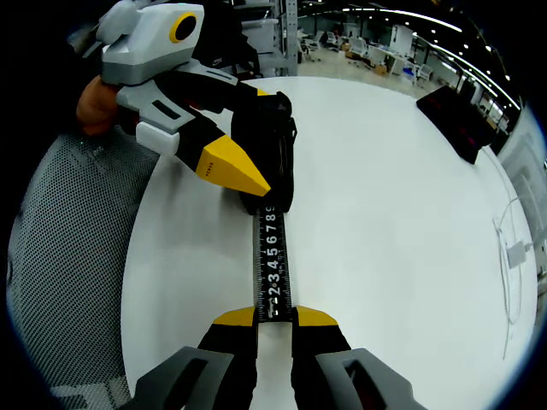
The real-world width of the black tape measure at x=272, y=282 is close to 2.3 centimeters.
